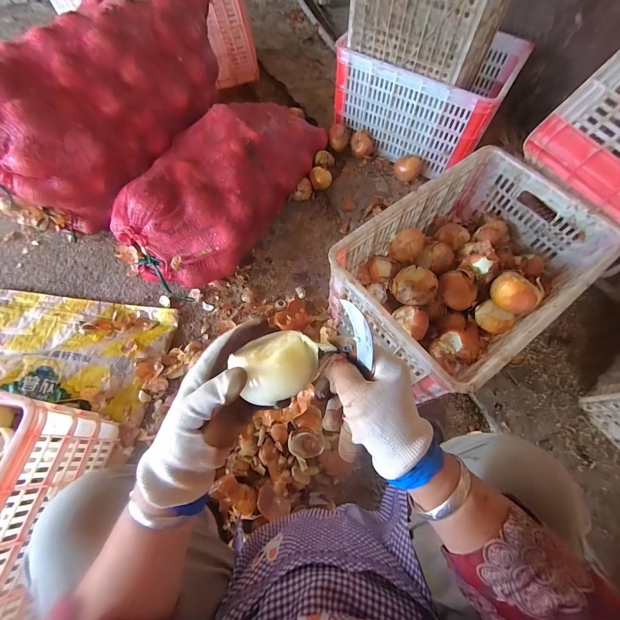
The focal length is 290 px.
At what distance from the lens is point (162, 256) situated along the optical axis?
0.757 metres

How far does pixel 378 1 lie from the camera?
0.788m

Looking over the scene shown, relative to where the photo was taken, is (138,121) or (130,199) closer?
(130,199)

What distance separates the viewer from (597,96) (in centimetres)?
55.2

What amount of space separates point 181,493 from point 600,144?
2.833 feet

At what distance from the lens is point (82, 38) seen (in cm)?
72.9

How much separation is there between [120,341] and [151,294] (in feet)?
0.547

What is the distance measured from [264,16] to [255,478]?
231.4cm

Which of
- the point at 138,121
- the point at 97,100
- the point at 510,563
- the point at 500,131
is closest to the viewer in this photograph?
the point at 510,563

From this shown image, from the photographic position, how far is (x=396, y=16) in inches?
31.16

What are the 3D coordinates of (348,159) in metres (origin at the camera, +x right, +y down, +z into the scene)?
(0.145, -0.572, 1.116)

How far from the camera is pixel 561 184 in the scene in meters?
0.662

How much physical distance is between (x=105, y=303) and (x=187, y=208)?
406mm

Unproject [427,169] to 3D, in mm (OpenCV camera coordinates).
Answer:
(425, -510, 1063)

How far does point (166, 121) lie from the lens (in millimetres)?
858

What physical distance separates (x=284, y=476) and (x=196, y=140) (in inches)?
36.03

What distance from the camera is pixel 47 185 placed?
70.8 cm

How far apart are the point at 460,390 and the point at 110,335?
0.883m

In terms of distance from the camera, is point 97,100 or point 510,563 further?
point 97,100

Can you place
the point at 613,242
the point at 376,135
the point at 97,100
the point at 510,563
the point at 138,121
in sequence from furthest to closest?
the point at 376,135 > the point at 138,121 > the point at 97,100 > the point at 613,242 > the point at 510,563

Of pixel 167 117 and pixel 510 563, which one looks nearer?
pixel 510 563

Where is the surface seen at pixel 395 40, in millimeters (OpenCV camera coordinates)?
(242, -767, 837)

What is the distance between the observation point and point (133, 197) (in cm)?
70.1
